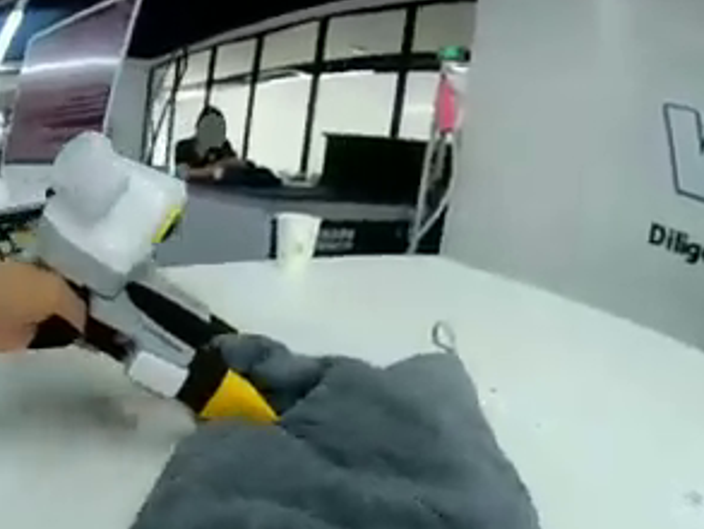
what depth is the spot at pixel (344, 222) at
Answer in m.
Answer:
Depth: 2.611 m.
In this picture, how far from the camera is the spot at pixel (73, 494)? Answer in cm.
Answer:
About 22.0 cm.
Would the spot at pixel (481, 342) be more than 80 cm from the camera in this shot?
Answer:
nope
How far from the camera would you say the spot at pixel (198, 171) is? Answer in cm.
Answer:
Around 305.0 cm.
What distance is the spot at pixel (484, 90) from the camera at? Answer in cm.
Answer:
Looks like 271.8 cm.
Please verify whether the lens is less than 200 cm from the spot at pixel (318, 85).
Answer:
nope
